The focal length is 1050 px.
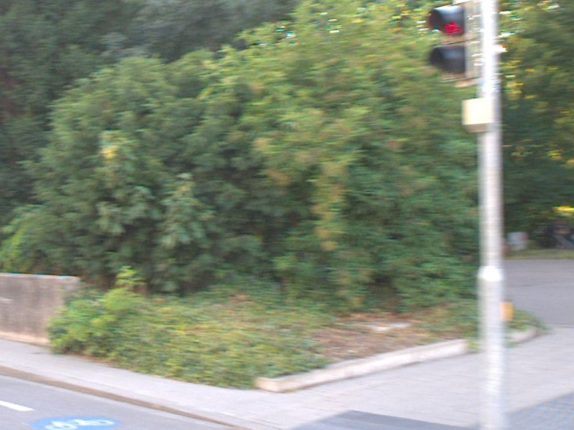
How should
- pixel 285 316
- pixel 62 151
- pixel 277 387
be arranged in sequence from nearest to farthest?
pixel 277 387 < pixel 285 316 < pixel 62 151

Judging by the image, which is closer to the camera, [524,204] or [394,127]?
[394,127]

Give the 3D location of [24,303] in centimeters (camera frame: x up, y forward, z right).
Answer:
(-108, 1328, -336)

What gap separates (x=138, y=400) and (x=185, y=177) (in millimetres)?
2931

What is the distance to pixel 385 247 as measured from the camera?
13294 millimetres

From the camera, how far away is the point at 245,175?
42.0 ft

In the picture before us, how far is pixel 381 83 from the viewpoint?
1376 cm

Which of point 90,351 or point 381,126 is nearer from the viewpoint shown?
point 90,351

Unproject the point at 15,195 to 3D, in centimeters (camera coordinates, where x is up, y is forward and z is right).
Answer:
(31, 1705, -445)

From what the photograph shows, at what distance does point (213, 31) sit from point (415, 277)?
6.31m

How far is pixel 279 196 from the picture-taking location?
12.4 meters

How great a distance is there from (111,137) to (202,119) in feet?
4.24

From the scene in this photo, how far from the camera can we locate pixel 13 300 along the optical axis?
1351 cm

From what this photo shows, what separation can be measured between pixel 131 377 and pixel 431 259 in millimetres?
4406

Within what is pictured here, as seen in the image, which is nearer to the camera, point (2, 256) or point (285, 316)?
point (285, 316)

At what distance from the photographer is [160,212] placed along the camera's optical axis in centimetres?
1270

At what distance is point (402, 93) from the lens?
13.2 m

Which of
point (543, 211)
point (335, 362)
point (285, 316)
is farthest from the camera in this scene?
point (543, 211)

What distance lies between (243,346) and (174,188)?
2.56 metres

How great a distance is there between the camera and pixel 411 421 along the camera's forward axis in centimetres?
880

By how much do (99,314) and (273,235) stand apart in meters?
2.61

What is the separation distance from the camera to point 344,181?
40.1 feet

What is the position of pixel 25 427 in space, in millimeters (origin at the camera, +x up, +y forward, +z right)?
(-1730, 8793, -2214)
